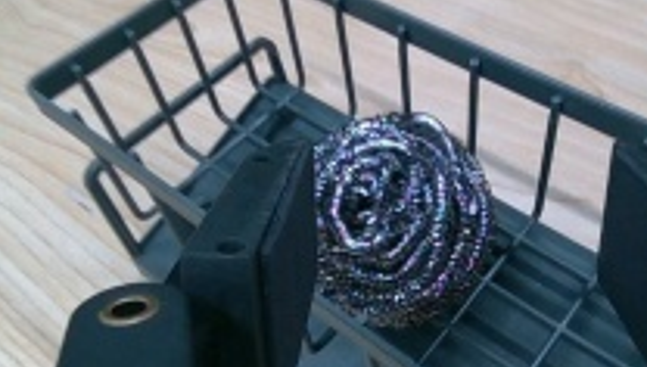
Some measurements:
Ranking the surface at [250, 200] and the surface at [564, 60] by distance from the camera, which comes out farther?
The surface at [564, 60] is further away.
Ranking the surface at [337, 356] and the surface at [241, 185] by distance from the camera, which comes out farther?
The surface at [337, 356] is further away.
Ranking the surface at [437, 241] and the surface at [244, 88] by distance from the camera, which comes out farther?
The surface at [244, 88] is further away.
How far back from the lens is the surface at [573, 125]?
I'd say 301 mm.
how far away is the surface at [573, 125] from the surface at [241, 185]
About 248 mm apart.
